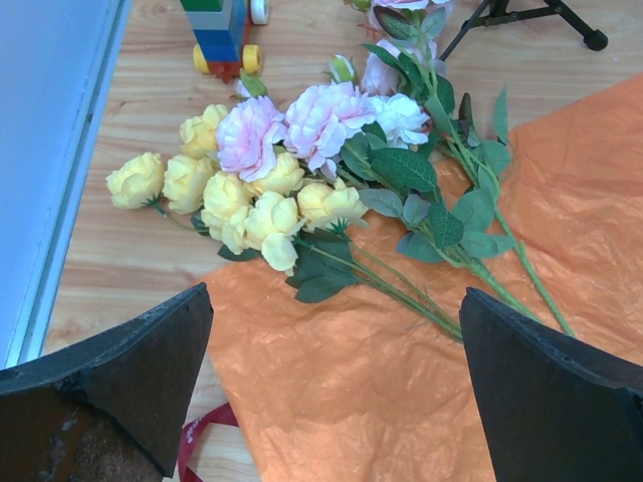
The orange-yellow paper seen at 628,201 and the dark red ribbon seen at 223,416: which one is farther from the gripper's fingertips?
the orange-yellow paper
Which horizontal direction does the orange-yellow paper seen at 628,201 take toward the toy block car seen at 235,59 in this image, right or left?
left
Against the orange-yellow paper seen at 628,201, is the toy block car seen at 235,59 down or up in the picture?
up
